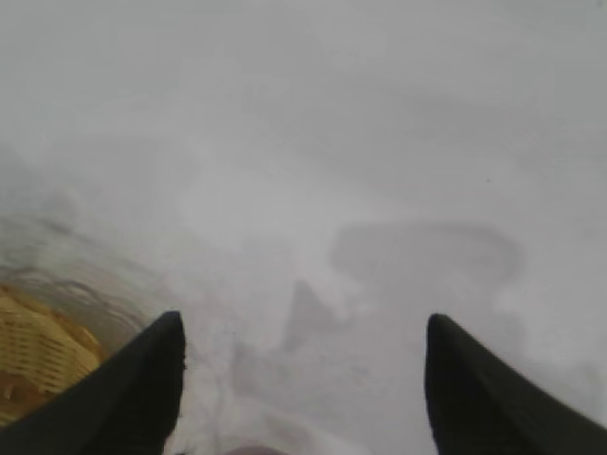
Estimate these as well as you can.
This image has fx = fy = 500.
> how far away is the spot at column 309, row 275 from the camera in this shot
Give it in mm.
243 mm
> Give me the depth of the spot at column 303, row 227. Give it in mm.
248 mm
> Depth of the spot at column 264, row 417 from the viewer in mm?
236 mm
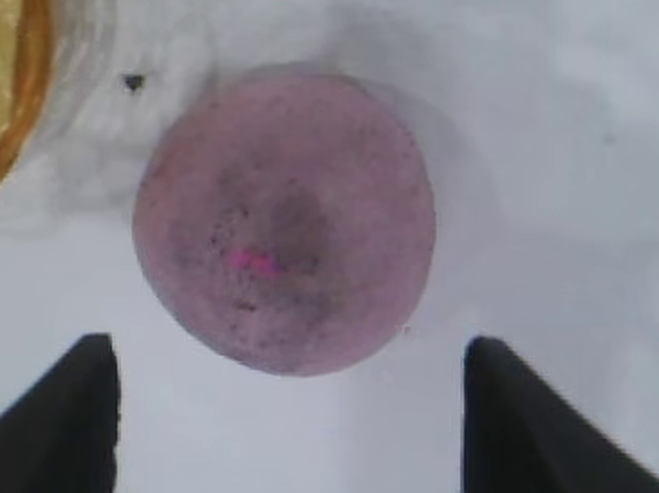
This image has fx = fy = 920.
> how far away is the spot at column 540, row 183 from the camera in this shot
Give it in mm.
203 mm
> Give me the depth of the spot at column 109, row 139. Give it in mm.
209 mm
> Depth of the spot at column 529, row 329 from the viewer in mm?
215 mm
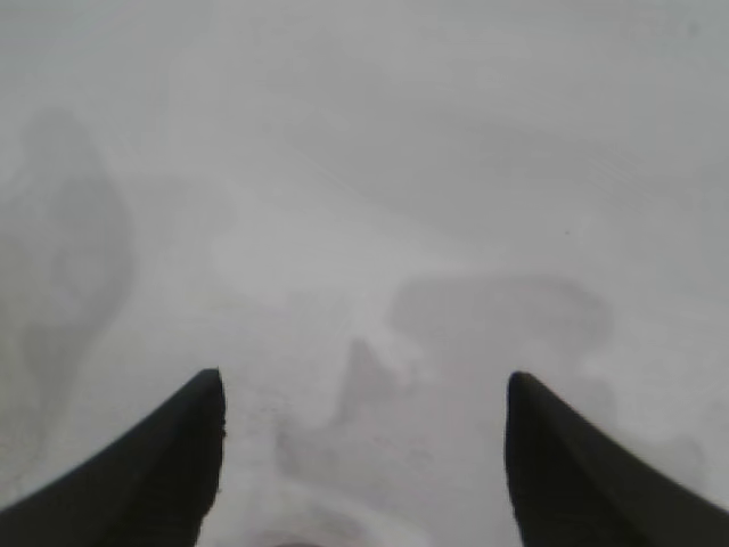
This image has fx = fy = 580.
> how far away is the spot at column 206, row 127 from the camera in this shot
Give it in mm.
283 mm
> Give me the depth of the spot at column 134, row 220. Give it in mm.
279 mm
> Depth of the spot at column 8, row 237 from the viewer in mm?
292 mm
